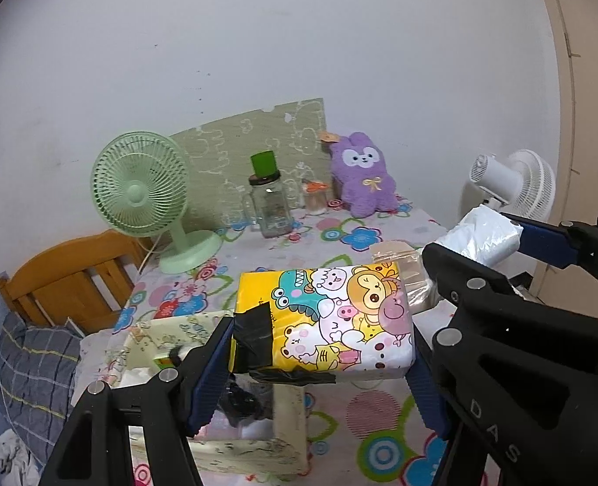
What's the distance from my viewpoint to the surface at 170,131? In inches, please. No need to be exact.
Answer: 23 inches
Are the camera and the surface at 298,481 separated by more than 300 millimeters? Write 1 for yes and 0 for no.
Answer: 0
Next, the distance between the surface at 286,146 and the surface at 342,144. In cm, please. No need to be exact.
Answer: 14 centimeters
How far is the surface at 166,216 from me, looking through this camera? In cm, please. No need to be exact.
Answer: 48 centimeters
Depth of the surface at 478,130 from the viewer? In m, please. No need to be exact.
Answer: 0.68 meters
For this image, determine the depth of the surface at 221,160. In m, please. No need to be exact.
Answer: 0.64 meters
